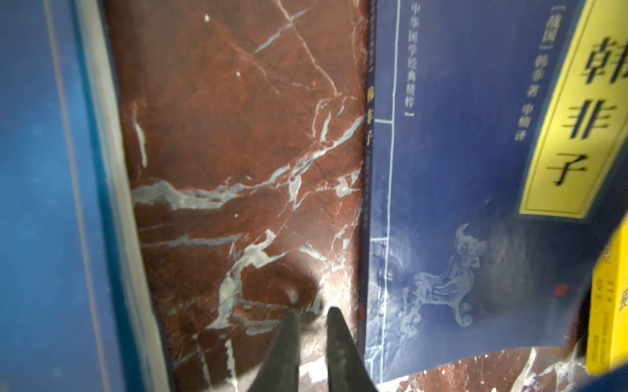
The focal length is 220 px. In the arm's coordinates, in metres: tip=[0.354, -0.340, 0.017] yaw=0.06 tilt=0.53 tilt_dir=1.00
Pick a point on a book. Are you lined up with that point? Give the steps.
Book: pixel (496, 168)
Going straight down, the gripper lands at: (308, 310)
Gap right in the picture ≈ 0.087 m
Gap up in the picture ≈ 0.061 m
Picture right, in the arm's axes = (cos(yaw), sin(yaw)) = (cos(0.06), sin(0.06)) = (0.998, 0.060)
Picture up, in the arm's axes = (-sin(yaw), cos(yaw)) = (-0.060, 0.998)
Move = gap right × picture right + gap up × picture up = 0.087 × (0.998, 0.060) + 0.061 × (-0.060, 0.998) = (0.083, 0.066) m
Target = tip + move = (0.354, -0.340) + (0.083, 0.066) = (0.437, -0.274) m
Length of the move = √(0.083² + 0.066²) = 0.106 m
Lined up (within 0.02 m)? 0.106 ≥ 0.02, so no
